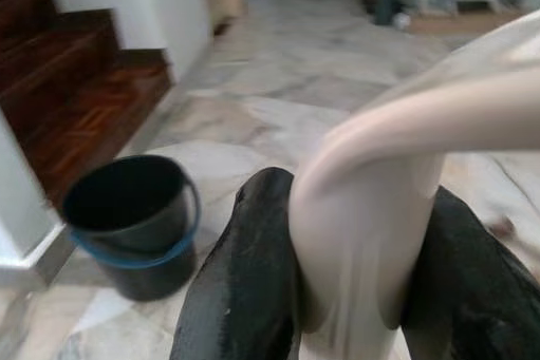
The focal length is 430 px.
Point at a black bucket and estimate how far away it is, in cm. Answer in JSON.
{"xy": [147, 226], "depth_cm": 88.1}
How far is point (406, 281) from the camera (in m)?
0.071
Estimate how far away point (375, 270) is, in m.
0.066
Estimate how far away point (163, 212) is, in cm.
89.6
